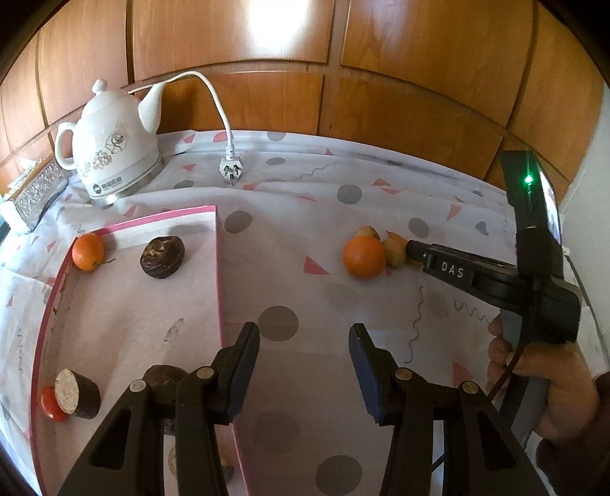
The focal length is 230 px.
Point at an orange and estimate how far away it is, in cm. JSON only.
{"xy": [363, 252], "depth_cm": 19.0}
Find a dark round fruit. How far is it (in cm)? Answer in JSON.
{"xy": [162, 257], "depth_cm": 17.1}
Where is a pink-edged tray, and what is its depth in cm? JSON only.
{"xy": [113, 321], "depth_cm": 14.9}
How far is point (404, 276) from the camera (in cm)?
21.9
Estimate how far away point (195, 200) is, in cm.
24.4
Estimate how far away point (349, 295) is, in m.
0.20
